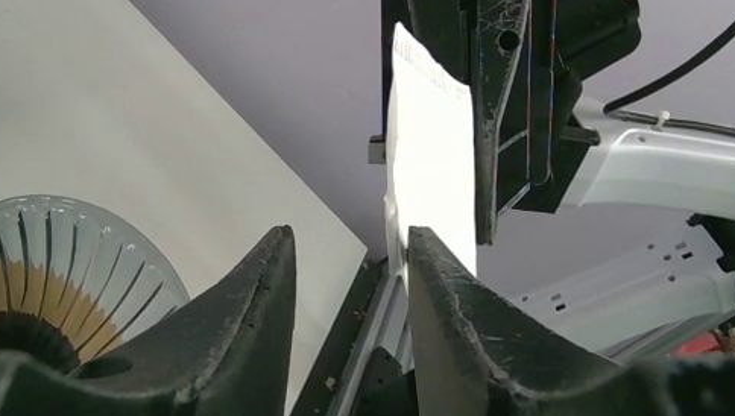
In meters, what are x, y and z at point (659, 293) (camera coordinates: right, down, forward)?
(0.223, 0.065, 0.505)

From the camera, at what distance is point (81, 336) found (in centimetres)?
31.5

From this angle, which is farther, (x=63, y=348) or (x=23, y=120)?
(x=23, y=120)

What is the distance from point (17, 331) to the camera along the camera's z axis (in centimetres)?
30.1

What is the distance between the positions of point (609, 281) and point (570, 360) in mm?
484

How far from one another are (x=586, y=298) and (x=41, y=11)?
58.3cm

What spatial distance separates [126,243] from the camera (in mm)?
310

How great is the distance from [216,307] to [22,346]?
0.834 ft

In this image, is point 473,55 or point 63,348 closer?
point 473,55

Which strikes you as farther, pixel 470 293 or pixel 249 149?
pixel 249 149

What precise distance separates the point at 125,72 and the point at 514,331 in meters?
0.677

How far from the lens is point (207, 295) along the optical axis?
101 millimetres

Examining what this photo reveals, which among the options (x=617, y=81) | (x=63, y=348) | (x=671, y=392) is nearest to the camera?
(x=671, y=392)

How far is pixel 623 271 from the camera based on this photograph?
1.736ft

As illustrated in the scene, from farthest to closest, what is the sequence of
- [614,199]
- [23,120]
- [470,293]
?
[23,120]
[614,199]
[470,293]

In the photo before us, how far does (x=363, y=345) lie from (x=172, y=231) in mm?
232

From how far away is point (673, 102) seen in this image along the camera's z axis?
0.763m

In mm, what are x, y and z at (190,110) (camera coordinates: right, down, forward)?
(-201, -112, 734)

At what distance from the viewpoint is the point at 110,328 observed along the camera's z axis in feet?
1.038

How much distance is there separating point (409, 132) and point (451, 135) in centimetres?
2.7

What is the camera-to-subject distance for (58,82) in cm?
59.1

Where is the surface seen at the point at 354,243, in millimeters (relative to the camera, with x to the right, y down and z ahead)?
(-16, 43, 827)

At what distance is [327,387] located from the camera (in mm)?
615
